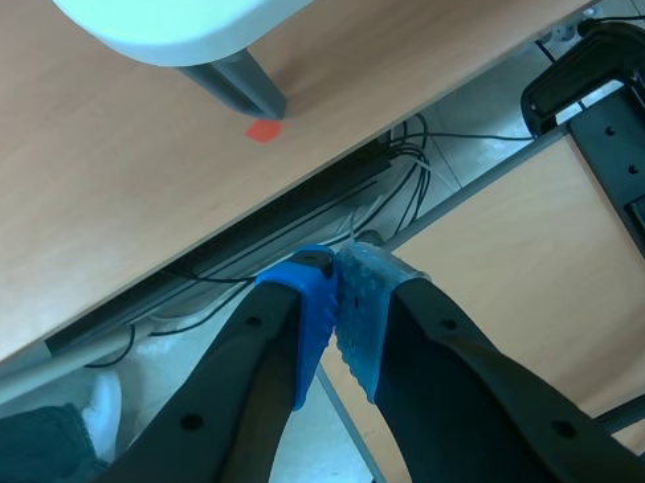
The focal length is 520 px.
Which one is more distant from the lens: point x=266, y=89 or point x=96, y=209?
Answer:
Point x=96, y=209
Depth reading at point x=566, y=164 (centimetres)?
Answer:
37.5 centimeters
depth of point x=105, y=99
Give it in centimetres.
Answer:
43.0 centimeters
